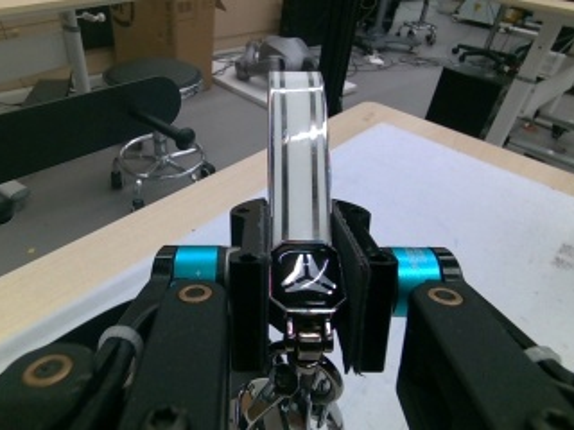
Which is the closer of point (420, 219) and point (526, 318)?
point (526, 318)

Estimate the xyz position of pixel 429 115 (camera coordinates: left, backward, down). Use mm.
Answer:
(-764, -2156, -537)

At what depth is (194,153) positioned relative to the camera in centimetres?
166.0

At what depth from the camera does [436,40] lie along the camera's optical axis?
3.934 metres

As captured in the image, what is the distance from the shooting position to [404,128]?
673mm

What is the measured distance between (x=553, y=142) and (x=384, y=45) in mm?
1767

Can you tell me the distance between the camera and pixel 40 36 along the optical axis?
4.839 ft

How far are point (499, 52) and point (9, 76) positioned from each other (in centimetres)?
359.5

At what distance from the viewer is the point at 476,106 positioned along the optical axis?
6.512 ft

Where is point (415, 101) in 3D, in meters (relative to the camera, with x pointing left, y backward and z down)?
(-0.834, -2.609, -0.745)

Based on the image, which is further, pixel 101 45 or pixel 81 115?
pixel 101 45

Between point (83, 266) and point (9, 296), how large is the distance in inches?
2.48

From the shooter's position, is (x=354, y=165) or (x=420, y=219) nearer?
(x=420, y=219)

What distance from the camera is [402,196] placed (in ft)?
1.563

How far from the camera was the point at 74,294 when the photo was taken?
1.069 feet

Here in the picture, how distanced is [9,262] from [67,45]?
3.167 feet

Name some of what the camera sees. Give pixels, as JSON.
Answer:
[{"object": "shiny silver key ring clip", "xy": [296, 169]}]

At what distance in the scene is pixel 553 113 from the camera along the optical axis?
2.632 metres
